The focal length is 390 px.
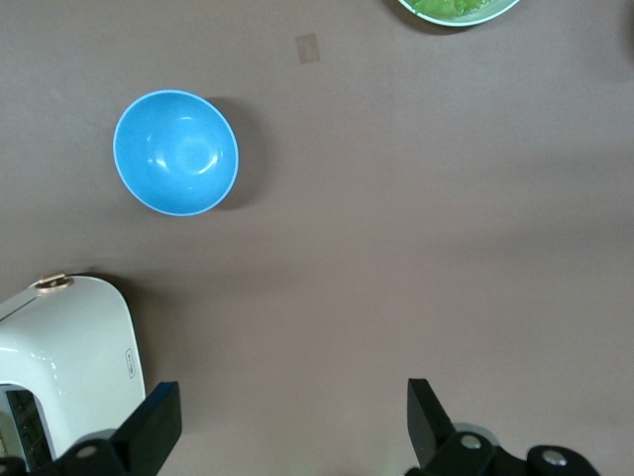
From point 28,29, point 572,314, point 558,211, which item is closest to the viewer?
point 28,29

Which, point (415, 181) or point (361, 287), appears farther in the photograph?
point (361, 287)

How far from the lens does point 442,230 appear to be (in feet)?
1.65

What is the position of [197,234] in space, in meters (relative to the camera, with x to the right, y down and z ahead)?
(-0.158, -0.010, 0.496)

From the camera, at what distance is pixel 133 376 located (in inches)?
20.02

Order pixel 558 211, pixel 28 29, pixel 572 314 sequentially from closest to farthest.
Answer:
1. pixel 28 29
2. pixel 558 211
3. pixel 572 314

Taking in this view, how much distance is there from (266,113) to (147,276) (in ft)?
0.87

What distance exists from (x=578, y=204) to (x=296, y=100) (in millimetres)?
386

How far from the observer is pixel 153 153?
1.470 feet

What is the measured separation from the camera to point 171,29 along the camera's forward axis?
1.404 feet

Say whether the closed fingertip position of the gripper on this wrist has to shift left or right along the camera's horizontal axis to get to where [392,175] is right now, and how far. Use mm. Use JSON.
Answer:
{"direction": "right", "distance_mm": 101}

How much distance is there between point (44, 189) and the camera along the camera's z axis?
1.556 ft

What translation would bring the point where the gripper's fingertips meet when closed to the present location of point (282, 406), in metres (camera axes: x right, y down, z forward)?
(-0.046, 0.183, 0.410)

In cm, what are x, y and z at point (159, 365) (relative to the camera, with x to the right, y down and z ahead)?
(-23.0, 17.7, 54.9)

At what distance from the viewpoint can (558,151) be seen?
0.48m

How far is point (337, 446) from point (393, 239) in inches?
13.57

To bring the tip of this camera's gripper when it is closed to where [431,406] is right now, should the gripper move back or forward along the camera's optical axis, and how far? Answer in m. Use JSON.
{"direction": "back", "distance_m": 0.039}

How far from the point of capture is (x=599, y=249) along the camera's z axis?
0.52 meters

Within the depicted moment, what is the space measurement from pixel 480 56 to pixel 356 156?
0.601 feet

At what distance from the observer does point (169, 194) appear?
44.9 cm

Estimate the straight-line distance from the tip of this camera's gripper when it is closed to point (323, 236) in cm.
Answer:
34.3

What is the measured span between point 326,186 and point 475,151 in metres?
0.19

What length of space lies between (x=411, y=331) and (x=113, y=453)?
1.585 ft

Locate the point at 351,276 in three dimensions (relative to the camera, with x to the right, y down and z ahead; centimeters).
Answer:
(4.2, 4.5, 51.7)

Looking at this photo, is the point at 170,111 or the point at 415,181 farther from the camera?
the point at 415,181

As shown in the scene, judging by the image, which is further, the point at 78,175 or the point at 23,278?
the point at 23,278

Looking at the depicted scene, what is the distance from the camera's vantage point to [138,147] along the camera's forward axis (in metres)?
0.43
